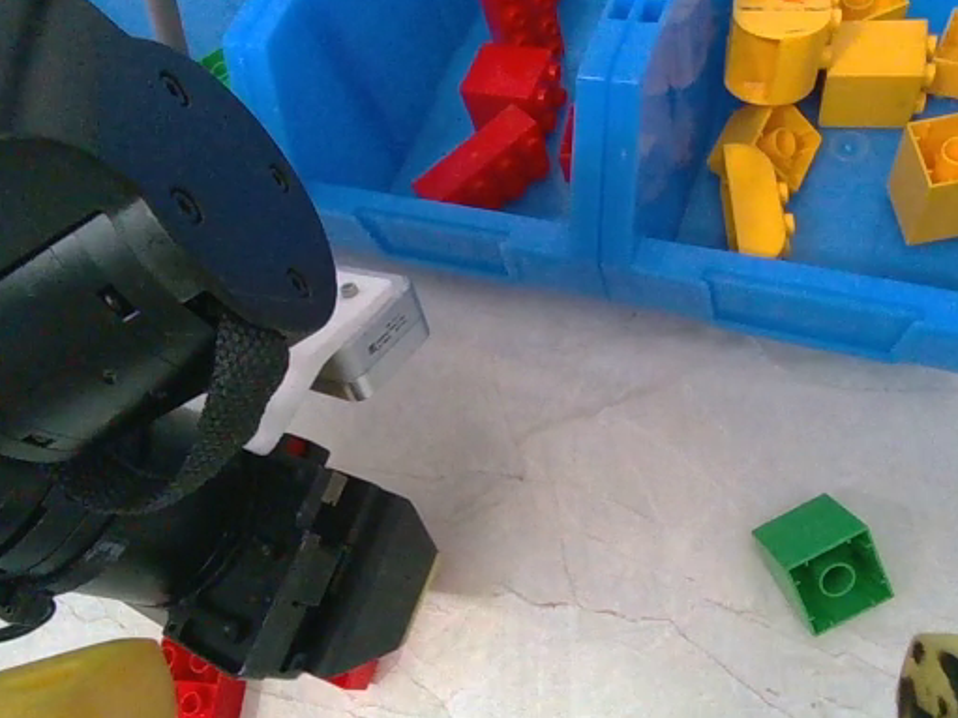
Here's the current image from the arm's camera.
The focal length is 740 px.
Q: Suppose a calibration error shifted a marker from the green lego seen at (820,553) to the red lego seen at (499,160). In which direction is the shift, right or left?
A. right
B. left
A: B.
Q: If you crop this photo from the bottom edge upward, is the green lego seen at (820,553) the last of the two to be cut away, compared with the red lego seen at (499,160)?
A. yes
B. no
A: B.
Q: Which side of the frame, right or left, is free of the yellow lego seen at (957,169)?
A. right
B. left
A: B.
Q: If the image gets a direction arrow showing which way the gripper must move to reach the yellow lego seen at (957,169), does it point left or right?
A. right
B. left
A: A.
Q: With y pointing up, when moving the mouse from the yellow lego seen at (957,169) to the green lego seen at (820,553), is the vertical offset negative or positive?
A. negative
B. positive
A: A.
